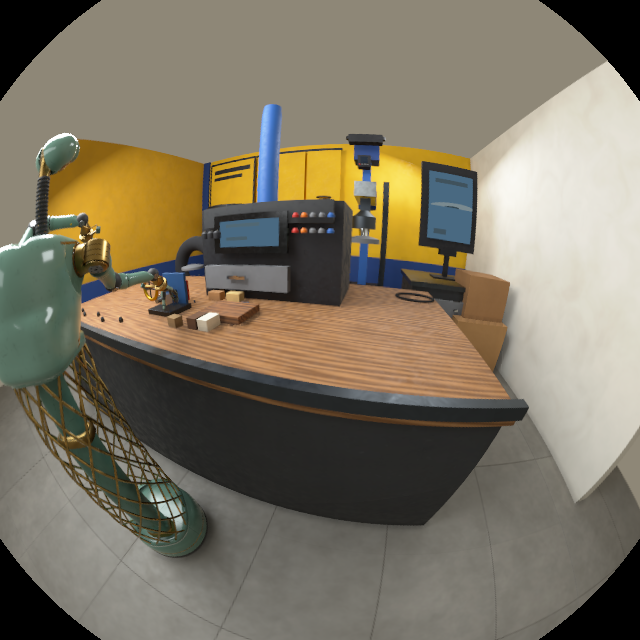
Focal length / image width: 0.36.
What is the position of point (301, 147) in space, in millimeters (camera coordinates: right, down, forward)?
(-333, -3107, 3403)

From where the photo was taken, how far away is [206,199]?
4.074m

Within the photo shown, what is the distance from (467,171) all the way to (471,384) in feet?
8.681

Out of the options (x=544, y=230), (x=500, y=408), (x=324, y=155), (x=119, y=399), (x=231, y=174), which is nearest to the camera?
(x=500, y=408)

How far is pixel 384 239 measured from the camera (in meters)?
2.995

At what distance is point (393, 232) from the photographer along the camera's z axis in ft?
11.888

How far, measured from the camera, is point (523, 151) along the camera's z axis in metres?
1.359

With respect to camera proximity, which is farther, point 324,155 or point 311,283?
point 324,155

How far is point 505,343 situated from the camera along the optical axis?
6.903 ft

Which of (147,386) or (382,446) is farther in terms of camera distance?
(147,386)

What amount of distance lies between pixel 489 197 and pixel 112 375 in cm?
443.2

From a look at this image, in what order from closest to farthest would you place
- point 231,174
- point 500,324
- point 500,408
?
point 500,408 < point 500,324 < point 231,174

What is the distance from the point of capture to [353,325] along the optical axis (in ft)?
3.539

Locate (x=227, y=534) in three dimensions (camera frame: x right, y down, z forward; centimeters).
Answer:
(-46.3, 107.3, 75.0)

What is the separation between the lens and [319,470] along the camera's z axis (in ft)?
2.441

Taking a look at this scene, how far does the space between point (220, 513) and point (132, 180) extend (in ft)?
13.964

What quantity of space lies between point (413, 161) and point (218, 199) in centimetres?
372.1

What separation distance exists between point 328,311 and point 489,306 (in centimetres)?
186.1

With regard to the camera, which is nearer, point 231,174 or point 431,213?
point 431,213

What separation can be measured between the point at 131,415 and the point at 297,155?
4260mm

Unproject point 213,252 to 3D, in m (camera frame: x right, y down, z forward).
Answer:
(-0.712, -0.451, 1.407)

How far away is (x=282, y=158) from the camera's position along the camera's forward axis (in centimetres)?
343.9

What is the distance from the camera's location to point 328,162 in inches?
130.80
